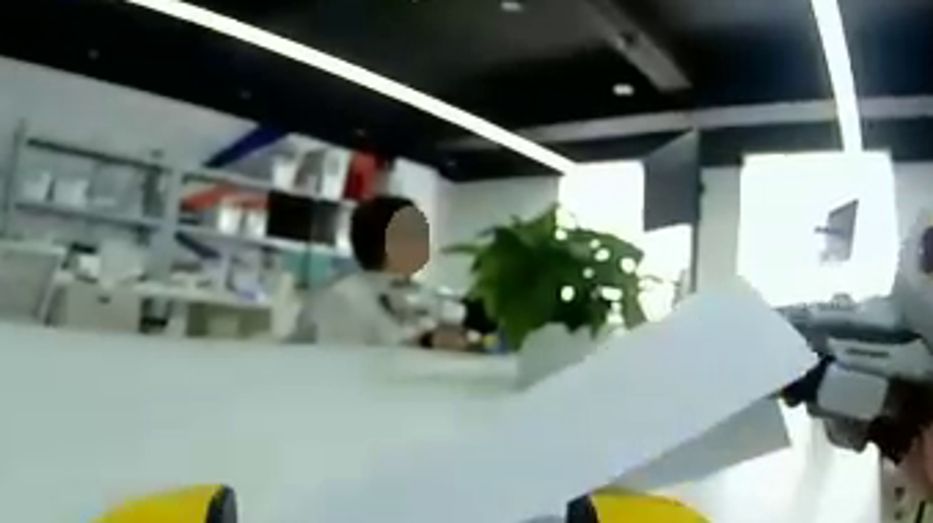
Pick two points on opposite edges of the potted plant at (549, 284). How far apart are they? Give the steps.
True size ≈ 25.2 cm
Endpoints: (492, 315), (625, 243)
Apparent size = √((625 − 492)² + (315 − 243)²) = 151 px
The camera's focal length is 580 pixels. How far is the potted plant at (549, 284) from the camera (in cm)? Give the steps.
Depth = focal length × true size ÷ apparent size = 580 × 25.2 ÷ 151 = 96.8 cm
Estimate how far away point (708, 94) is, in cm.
450.1
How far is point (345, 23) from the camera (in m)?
3.99
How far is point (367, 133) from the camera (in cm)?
635.6
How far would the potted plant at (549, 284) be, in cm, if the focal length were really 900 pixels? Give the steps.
Depth = focal length × true size ÷ apparent size = 900 × 25.2 ÷ 151 = 150.2 cm
